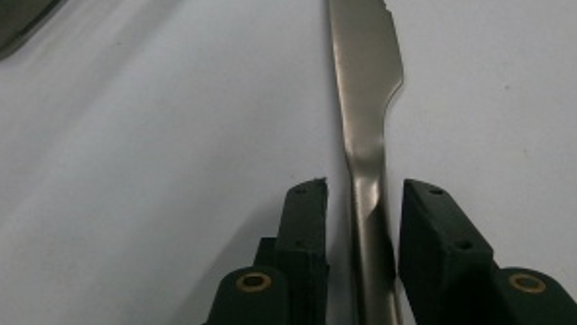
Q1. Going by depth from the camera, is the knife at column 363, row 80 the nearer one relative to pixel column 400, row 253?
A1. No.

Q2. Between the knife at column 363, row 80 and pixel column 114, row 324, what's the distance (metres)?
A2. 0.096 metres.

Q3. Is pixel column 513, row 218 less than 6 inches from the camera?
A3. Yes.

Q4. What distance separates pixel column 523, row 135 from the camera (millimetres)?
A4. 123 millimetres.

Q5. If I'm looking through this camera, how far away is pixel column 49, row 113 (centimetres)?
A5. 13.1 centimetres.

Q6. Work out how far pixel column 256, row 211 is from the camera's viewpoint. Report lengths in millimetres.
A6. 118 millimetres.

